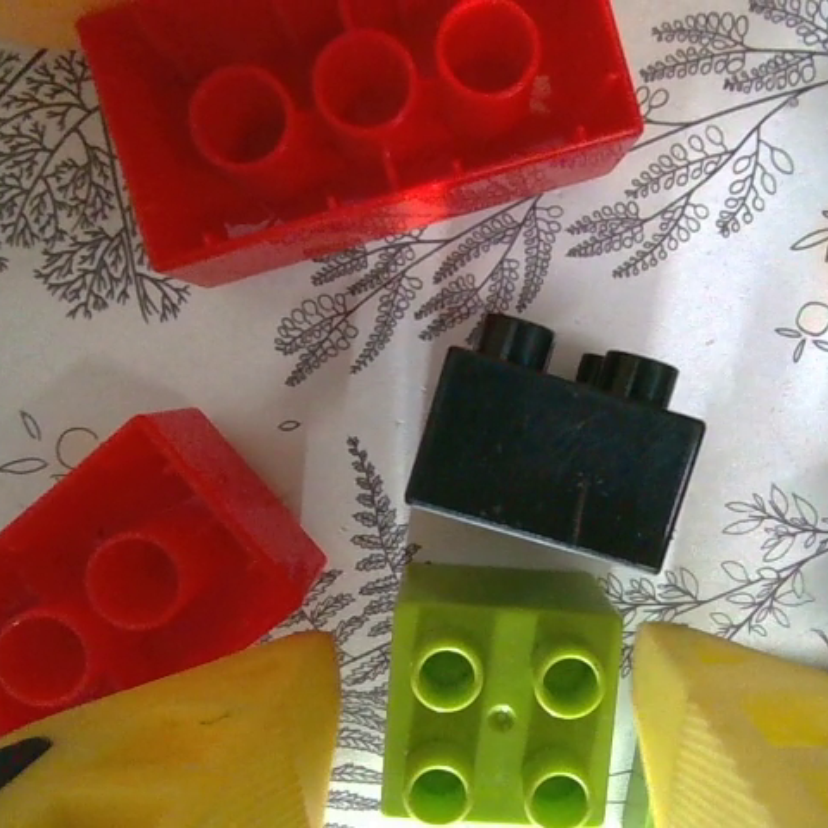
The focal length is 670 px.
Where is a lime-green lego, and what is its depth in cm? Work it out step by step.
Position in the image: (504, 654)
Endpoints: (390, 691), (614, 705)
Apparent size = sqrt((614 - 390)^2 + (705 - 691)^2) = 224 px
True size ≈ 3.1 cm
Depth = focal length * true size / apparent size = 670 * 3.1 / 224 = 9.3 cm
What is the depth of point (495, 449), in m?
0.08
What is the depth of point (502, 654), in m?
0.09
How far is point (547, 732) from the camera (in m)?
0.09
